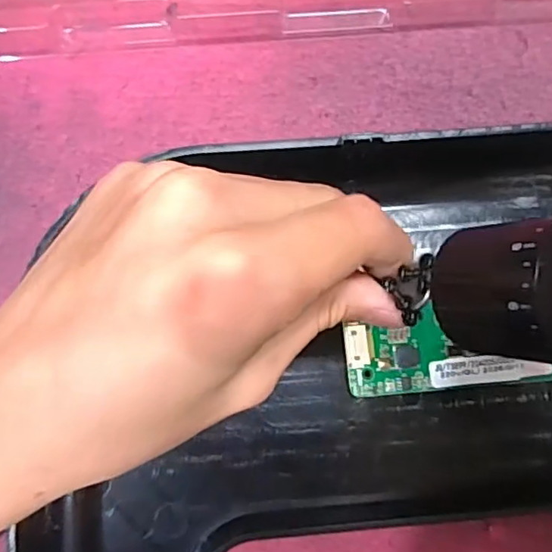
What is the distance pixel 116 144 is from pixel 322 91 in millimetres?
96

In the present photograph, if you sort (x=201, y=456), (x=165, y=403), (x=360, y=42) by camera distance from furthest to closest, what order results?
(x=360, y=42) → (x=201, y=456) → (x=165, y=403)

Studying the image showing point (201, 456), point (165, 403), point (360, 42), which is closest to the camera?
point (165, 403)

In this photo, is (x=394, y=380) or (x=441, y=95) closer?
(x=394, y=380)

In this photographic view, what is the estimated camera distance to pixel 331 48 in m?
0.258

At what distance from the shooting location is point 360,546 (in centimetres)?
23.6

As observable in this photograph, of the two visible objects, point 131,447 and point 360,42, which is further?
point 360,42

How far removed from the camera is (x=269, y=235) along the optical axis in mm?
125

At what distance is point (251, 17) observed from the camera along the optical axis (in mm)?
255

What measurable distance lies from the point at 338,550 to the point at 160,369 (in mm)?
146

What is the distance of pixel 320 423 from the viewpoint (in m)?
0.236

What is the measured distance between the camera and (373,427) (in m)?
0.238

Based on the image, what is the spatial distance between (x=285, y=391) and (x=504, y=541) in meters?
0.102

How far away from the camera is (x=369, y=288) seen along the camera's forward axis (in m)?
0.170

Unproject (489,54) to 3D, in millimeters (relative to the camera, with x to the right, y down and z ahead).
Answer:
(99, -104, 266)

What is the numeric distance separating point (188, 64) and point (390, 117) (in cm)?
9.4

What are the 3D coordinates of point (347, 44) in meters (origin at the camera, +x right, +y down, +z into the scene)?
(0.033, -0.108, 0.259)

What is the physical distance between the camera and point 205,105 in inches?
9.81

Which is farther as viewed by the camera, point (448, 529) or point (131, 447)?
point (448, 529)

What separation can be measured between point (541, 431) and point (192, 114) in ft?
0.641

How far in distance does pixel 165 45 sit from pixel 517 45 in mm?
164

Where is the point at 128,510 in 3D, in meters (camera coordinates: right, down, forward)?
(-0.057, 0.088, 0.225)

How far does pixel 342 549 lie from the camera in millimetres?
235
